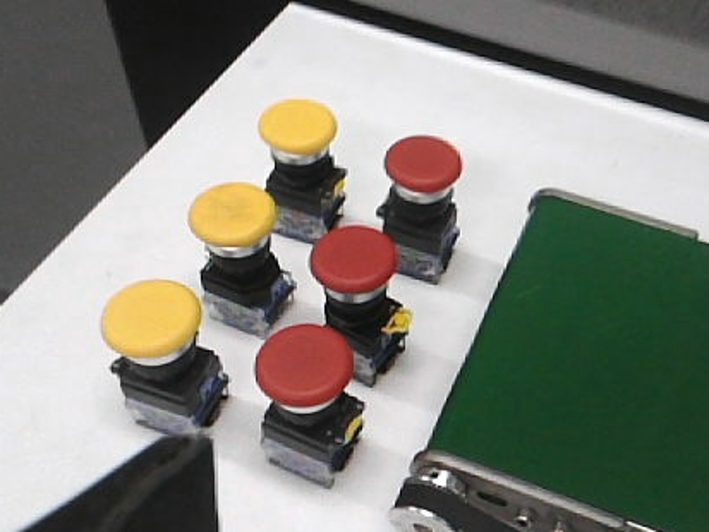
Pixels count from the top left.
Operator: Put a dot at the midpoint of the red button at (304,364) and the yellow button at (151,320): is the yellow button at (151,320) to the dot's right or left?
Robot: Left.
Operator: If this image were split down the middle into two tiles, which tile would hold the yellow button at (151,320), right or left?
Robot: Left.
